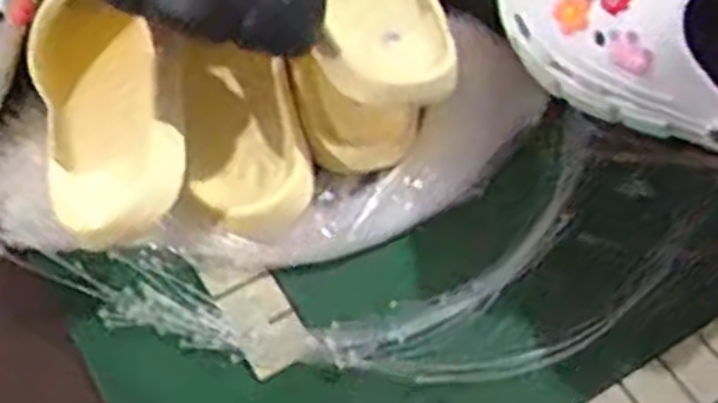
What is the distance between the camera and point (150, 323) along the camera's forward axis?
551 mm

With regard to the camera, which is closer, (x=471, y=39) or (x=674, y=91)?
(x=674, y=91)

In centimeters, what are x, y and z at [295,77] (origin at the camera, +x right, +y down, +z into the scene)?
(-4.2, -8.3, 61.4)

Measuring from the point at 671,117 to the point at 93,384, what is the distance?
0.361 meters

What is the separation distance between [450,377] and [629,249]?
0.177m

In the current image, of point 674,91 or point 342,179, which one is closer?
point 674,91

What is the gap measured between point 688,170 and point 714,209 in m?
0.032

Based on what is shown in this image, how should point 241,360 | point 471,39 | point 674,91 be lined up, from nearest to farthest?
point 674,91, point 241,360, point 471,39

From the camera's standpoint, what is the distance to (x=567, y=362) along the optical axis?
54.8 centimetres

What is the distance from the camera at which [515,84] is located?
619 millimetres

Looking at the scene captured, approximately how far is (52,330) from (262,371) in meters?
0.128

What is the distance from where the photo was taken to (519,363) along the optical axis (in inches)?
21.61

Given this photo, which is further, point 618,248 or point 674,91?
point 618,248

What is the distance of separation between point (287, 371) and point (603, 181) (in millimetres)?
251

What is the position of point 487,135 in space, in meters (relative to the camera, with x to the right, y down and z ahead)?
(0.086, -0.044, 0.610)

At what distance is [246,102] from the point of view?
2.020 feet

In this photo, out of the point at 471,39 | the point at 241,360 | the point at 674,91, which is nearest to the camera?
the point at 674,91

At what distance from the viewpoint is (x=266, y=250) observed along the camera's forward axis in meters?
0.581

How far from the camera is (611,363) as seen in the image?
21.93 inches

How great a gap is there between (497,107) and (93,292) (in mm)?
284

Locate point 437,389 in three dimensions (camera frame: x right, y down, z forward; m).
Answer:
(0.046, 0.110, 0.535)

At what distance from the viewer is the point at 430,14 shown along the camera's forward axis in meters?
0.576

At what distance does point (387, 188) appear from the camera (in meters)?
0.594
